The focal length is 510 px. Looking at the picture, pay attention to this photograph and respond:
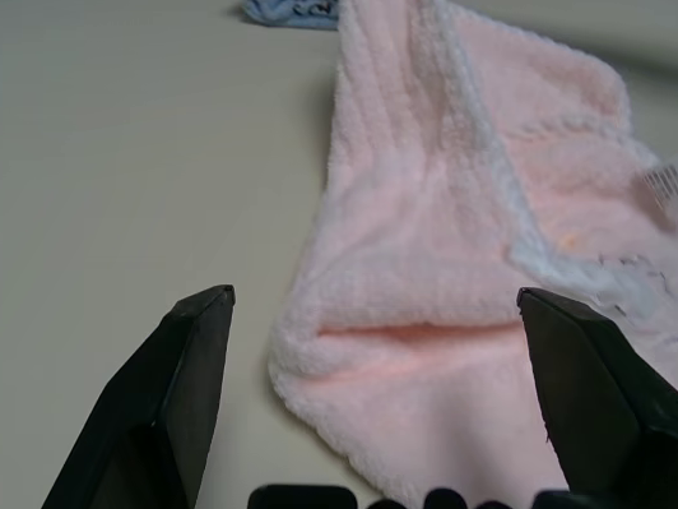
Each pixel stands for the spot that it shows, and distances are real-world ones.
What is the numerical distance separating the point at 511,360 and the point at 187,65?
34.6cm

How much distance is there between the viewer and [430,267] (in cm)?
18.1

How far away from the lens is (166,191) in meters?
0.27

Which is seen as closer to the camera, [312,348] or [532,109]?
[312,348]

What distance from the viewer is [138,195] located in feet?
0.88

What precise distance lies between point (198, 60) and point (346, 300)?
0.32m

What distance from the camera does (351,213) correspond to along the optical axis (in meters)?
0.23

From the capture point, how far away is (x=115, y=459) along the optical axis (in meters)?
0.07

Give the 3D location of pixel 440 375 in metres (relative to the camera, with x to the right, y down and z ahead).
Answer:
(0.037, 0.044, 0.183)

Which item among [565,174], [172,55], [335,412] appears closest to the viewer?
[335,412]

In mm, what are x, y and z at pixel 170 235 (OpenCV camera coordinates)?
(-82, -9, 243)

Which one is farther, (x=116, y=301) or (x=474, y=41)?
(x=474, y=41)

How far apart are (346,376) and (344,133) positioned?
13.7cm

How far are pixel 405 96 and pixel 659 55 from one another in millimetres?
302

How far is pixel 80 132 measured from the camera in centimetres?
32.0

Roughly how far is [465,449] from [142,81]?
35.0 cm

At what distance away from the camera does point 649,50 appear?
432 millimetres

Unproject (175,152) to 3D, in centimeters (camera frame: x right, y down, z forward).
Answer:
(-9.9, -6.2, 30.1)

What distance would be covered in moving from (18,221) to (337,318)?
0.606ft

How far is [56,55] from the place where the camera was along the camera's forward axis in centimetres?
42.3

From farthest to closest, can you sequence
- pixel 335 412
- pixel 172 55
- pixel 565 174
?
1. pixel 172 55
2. pixel 565 174
3. pixel 335 412

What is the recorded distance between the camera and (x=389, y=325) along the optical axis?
176mm
